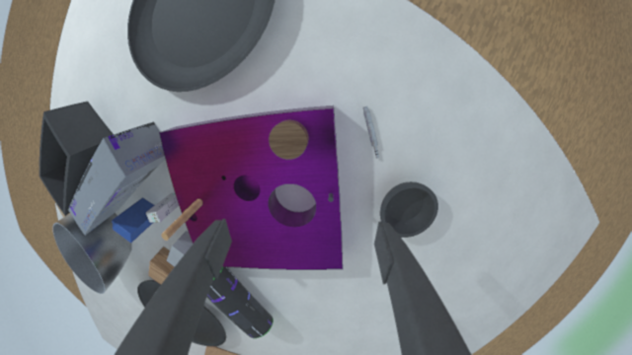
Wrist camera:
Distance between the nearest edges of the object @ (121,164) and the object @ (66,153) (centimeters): 0.7
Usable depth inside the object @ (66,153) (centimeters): 8.0
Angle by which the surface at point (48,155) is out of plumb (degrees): 0
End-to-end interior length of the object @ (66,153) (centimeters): 11.7
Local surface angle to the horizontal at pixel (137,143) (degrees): 90
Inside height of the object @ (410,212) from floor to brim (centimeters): 1.9
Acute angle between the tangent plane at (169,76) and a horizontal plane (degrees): 34
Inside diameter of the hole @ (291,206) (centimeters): 4.8
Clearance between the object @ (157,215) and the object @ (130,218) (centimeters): 3.3
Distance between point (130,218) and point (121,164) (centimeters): 10.8
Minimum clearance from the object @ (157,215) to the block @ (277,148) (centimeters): 1.6
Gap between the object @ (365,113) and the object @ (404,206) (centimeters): 3.4
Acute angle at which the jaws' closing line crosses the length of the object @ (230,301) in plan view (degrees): 62
